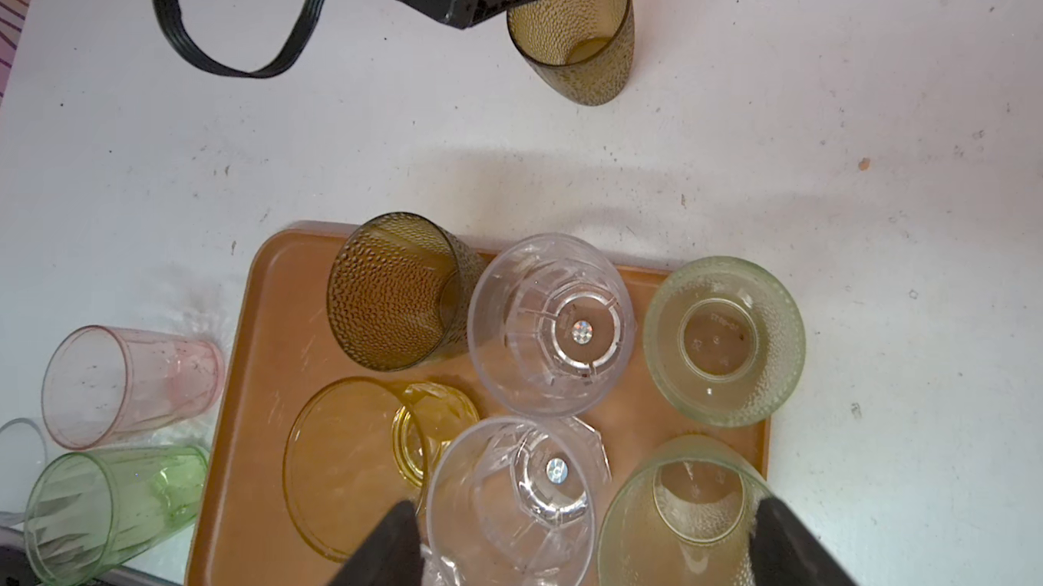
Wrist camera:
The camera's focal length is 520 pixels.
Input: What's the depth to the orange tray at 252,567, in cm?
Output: 36.5
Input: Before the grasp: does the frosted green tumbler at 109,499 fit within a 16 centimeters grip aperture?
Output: yes
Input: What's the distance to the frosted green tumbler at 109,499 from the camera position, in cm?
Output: 33.1
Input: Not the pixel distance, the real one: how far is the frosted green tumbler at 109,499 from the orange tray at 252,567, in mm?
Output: 99
